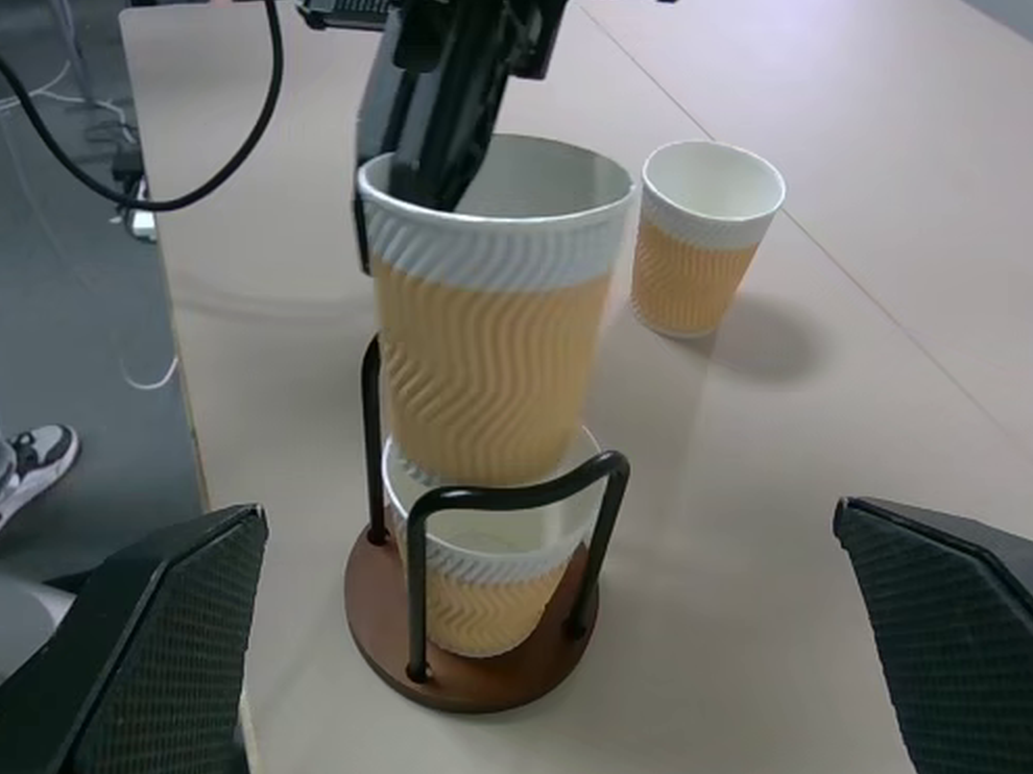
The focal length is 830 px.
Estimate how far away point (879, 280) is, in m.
0.510
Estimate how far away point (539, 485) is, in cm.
25.0
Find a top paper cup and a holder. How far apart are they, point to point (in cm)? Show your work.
Top paper cup: at (489, 288), depth ≈ 19.7 cm
Holder: at (382, 597), depth ≈ 33.3 cm
Gap in the image plane ≈ 10.9 cm
Depth gap = 33.3 − 19.7 = 13.6 cm
Total distance = √(gap in the image plane² + depth gap²) = √(10.9² + 13.6²) = 17.4 cm
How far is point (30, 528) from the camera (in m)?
1.136
